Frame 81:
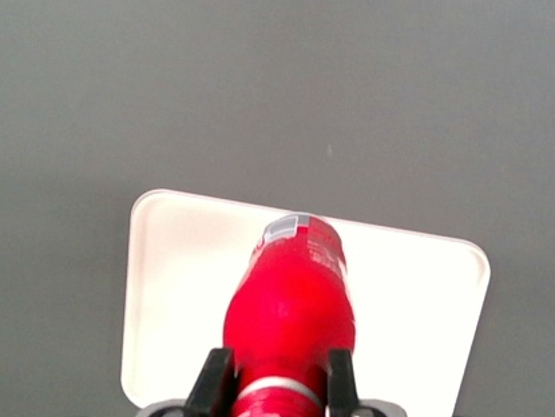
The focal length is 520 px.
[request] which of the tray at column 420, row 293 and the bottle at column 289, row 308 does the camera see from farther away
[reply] tray
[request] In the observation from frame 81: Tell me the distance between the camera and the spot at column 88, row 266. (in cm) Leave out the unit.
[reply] 50.2
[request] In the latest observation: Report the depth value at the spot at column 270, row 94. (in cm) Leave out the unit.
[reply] 43.4
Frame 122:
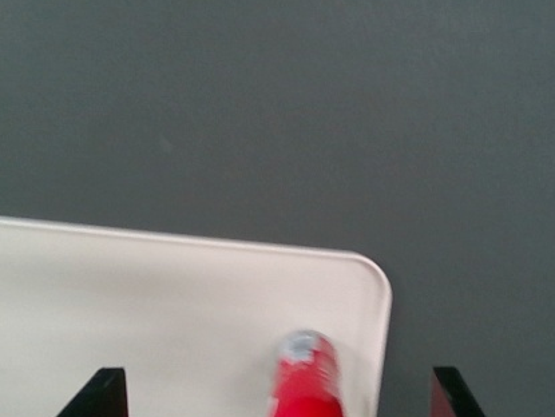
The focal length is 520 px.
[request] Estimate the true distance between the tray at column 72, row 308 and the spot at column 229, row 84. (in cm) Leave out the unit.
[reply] 21.2
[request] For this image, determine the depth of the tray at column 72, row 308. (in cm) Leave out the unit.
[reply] 41.0
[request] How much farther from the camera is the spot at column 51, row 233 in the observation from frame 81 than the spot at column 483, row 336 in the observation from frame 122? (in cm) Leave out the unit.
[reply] 11.0
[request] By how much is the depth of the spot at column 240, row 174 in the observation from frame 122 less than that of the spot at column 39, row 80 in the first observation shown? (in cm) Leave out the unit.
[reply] 7.9
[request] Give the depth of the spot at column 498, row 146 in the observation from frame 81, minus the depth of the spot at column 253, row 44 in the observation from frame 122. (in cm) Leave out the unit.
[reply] 7.3
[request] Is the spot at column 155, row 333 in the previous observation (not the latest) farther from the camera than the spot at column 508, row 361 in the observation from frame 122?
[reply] yes
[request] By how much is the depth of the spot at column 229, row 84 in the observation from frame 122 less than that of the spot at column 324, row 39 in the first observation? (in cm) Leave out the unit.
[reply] 5.8
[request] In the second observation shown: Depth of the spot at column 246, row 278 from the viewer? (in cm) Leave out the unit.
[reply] 39.4
